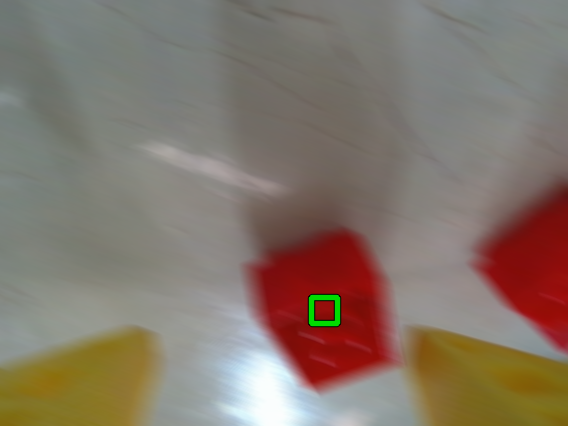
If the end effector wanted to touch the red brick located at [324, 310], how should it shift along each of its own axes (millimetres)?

11 to the right; 10 up; 3 forward

